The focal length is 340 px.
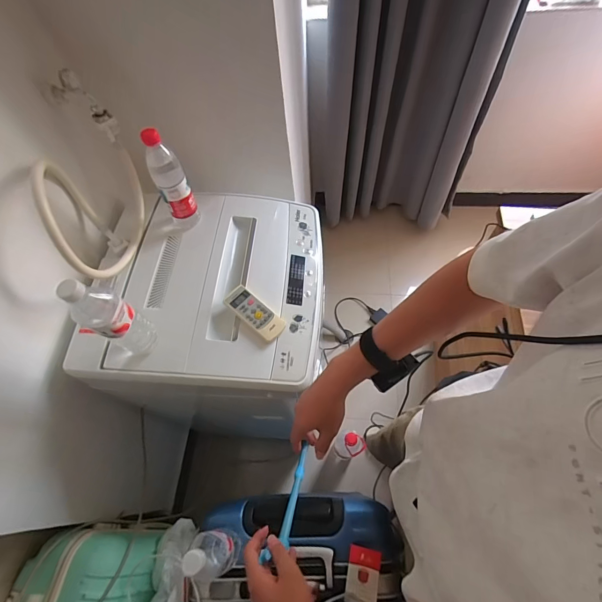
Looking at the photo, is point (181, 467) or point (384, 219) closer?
point (181, 467)

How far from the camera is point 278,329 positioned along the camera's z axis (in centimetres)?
68.3

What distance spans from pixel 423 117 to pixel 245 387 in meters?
1.508

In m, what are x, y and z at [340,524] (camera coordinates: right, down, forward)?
(0.082, 0.468, 0.714)

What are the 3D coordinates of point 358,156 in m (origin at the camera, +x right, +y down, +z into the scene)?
(0.295, -0.744, 1.756)

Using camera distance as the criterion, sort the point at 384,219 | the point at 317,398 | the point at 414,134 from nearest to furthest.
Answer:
the point at 317,398 < the point at 414,134 < the point at 384,219

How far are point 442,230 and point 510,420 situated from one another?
6.355ft

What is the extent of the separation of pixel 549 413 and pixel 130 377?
65.6 cm

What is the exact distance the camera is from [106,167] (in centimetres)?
78.1

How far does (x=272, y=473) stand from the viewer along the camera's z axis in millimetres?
1383

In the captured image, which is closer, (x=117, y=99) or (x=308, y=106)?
(x=117, y=99)

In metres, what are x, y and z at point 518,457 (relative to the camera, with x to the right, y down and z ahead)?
(0.167, 0.120, 0.261)

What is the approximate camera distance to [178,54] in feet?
2.378

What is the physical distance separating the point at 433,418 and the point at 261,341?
35.7 centimetres

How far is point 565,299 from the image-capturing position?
28.9 cm

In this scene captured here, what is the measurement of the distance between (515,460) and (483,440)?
4.5cm

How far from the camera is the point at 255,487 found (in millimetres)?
1335

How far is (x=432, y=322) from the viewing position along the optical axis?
0.419 meters

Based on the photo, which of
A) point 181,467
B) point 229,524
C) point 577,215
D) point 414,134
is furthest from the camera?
point 414,134

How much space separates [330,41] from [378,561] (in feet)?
5.170

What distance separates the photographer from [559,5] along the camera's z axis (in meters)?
1.208

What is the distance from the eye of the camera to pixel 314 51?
1.274 metres

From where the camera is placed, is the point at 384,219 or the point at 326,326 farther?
the point at 384,219
